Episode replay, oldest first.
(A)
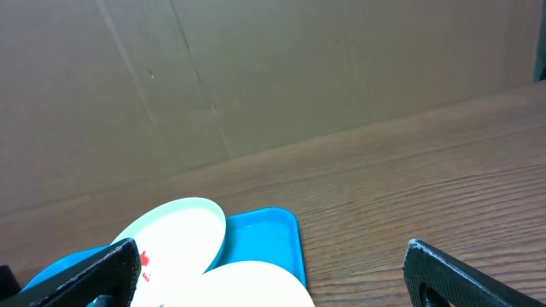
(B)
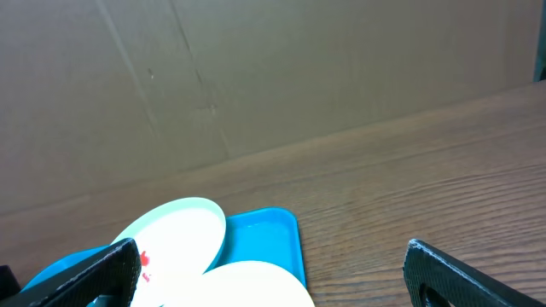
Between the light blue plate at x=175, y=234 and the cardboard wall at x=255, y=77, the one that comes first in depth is the light blue plate.
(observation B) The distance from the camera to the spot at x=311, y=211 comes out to 40 cm.
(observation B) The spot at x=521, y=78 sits 56 cm from the camera.
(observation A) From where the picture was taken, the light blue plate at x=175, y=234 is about 42 cm away.
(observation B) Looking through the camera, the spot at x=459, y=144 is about 44 cm away.
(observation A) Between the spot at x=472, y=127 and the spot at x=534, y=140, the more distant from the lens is the spot at x=472, y=127.
